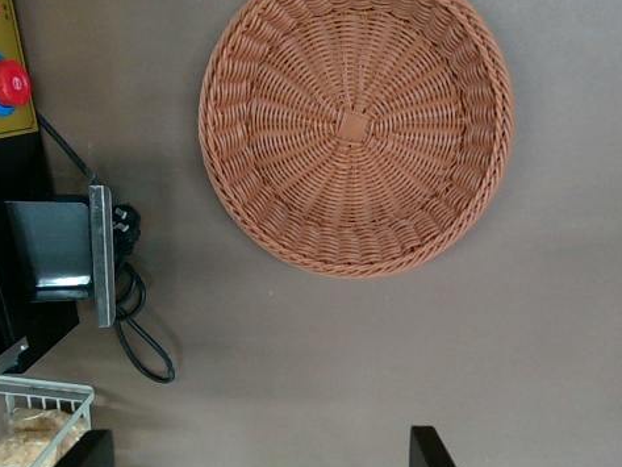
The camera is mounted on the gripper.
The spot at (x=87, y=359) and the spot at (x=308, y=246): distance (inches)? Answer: 13.5
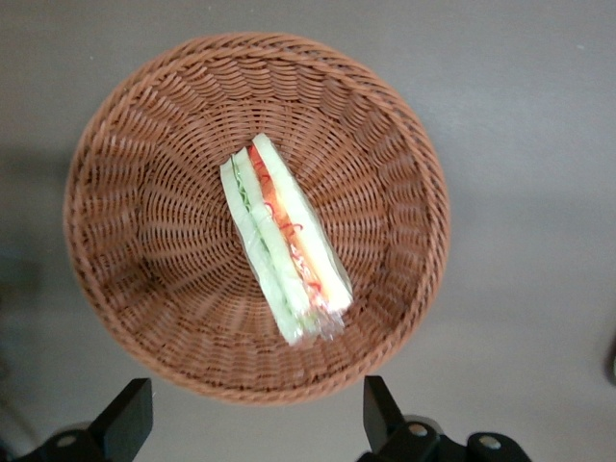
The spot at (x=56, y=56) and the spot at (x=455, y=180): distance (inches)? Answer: 13.8
